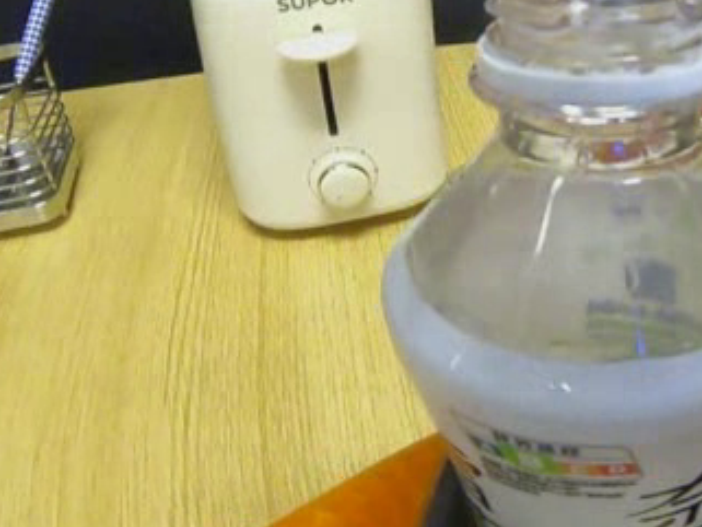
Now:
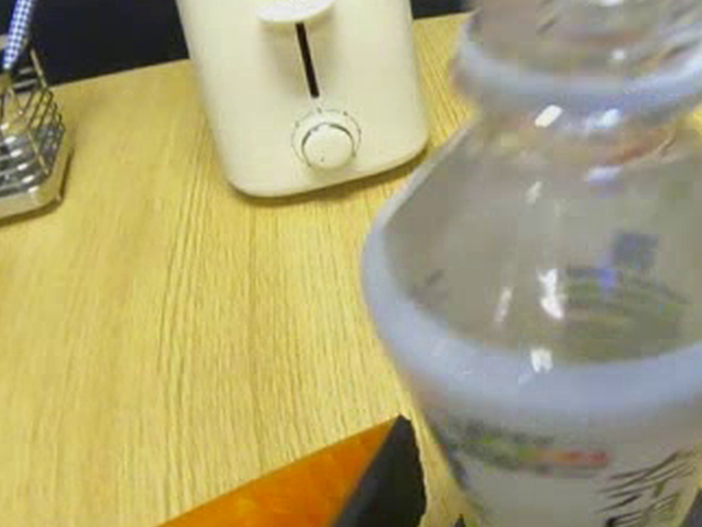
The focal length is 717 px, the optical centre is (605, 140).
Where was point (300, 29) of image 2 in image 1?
[322, 66]
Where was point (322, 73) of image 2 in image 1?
[341, 108]
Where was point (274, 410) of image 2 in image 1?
[282, 451]
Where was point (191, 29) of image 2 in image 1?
[209, 54]
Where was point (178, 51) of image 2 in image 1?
[192, 69]
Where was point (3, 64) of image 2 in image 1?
[15, 73]
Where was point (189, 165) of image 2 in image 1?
[200, 187]
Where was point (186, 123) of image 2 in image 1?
[199, 144]
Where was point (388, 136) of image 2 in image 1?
[405, 176]
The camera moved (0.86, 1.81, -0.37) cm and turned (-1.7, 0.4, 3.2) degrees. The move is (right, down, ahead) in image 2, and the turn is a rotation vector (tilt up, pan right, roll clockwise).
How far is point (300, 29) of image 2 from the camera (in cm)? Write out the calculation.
Same point in image 1: (322, 66)
Lens distortion: too large to triangulate
Depth by eye ~ 31.0 cm
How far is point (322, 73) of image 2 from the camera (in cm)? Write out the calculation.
Same point in image 1: (341, 108)
Lens distortion: too large to triangulate
Depth by eye ~ 32.9 cm
